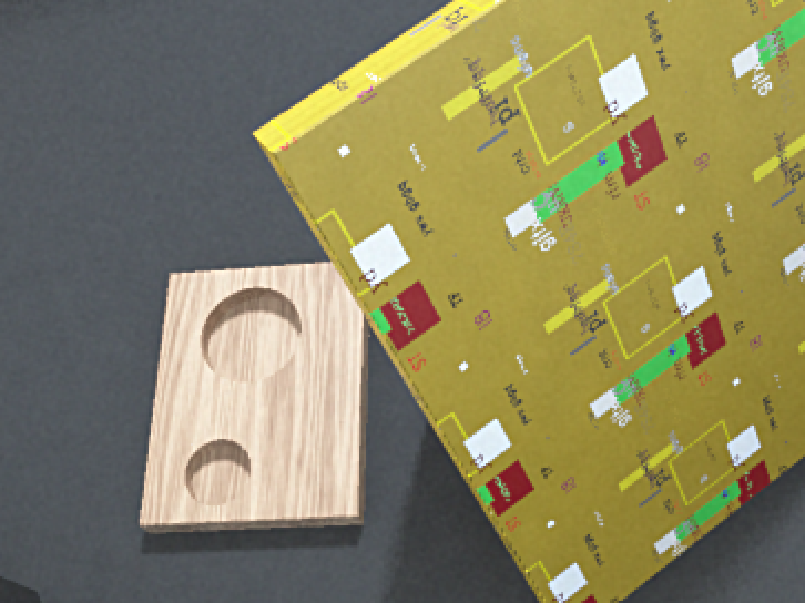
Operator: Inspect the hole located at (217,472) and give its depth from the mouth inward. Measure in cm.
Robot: 0.7 cm
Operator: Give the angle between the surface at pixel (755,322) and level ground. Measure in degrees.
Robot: 65 degrees
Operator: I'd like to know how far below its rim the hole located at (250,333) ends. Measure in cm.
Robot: 0.9 cm
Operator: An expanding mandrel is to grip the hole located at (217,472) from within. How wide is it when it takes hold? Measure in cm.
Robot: 2.3 cm
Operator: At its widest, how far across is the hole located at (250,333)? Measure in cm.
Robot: 3.7 cm
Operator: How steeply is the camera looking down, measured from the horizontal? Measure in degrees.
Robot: 62 degrees
